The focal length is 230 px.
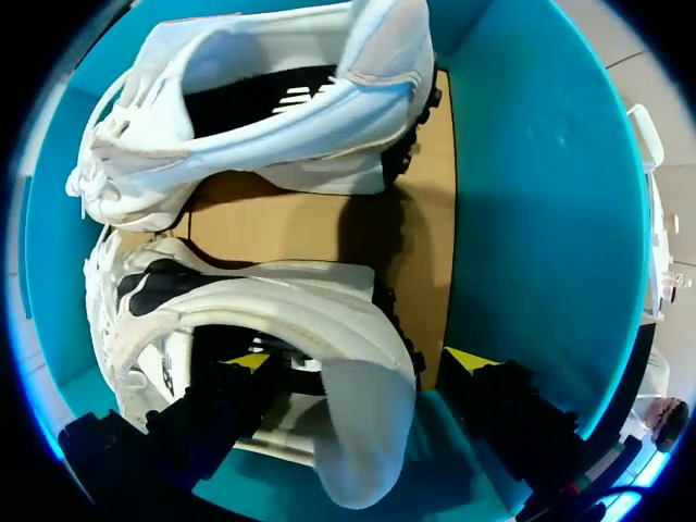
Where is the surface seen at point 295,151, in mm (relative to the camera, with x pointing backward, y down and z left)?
(-72, -42, 24)

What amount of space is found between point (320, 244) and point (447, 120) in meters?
0.140

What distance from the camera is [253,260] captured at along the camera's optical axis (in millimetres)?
151

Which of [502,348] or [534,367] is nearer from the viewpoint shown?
[534,367]

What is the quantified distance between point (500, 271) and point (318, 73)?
15.0 cm

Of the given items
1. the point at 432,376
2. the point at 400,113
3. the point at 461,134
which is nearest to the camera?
the point at 400,113

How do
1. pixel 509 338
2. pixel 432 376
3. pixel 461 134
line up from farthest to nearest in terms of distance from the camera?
pixel 432 376, pixel 461 134, pixel 509 338

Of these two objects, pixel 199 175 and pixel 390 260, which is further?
pixel 390 260

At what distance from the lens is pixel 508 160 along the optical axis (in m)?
0.092

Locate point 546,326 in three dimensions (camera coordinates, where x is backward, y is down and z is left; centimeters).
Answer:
(-6.9, 2.4, -7.5)

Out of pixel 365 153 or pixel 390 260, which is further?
pixel 390 260

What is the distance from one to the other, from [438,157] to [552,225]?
10.7cm

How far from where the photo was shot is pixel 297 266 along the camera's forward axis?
14.0 cm

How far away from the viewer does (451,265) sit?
16.0 cm

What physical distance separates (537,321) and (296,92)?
0.168m

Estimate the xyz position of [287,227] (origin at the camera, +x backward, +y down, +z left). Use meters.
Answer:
(-0.150, -0.028, 0.052)

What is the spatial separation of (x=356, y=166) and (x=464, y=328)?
122mm

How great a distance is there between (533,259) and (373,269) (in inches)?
4.00

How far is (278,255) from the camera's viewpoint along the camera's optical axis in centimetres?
15.2

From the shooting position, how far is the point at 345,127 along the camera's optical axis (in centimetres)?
6.6

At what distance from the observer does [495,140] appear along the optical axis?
0.100 m

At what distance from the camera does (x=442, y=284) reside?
0.161 metres

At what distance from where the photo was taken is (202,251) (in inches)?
5.82
